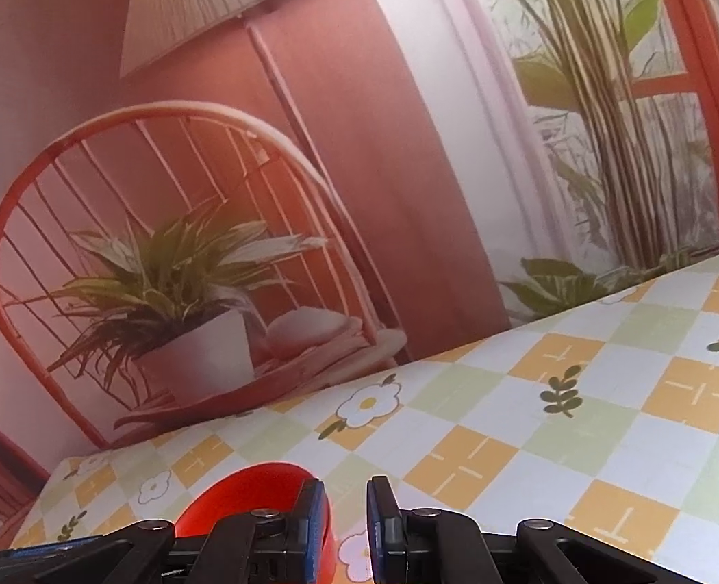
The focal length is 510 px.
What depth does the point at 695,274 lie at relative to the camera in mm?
367

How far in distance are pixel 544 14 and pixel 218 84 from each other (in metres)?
0.307

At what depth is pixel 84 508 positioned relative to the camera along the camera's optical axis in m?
0.455

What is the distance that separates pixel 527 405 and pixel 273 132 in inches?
12.52

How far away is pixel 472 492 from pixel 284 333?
1.043 feet

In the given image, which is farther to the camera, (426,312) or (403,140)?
(426,312)

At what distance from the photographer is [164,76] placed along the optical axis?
1.344 feet

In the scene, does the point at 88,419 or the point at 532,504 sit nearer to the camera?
the point at 532,504

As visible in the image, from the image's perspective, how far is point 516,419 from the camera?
325 millimetres

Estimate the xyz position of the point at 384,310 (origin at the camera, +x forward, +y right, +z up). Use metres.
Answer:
(0.554, 0.027, -0.020)

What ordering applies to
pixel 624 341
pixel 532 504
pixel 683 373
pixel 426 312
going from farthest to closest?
pixel 426 312 → pixel 624 341 → pixel 683 373 → pixel 532 504

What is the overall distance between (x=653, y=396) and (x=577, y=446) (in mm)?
62

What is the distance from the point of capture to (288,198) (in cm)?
48.3

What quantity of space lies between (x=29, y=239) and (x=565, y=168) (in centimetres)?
55.2

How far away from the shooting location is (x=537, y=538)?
7.9 centimetres

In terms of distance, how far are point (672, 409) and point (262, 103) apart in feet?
1.326

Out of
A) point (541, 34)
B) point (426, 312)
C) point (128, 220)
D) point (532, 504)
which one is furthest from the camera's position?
point (426, 312)

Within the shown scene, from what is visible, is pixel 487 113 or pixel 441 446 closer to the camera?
pixel 441 446

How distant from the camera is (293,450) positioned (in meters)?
0.402

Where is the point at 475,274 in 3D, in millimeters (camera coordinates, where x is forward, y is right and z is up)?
(533, 122, 20)

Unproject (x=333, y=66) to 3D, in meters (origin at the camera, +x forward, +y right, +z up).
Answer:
(0.428, -0.021, 0.203)

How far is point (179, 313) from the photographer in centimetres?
53.2

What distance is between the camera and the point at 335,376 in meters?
0.570
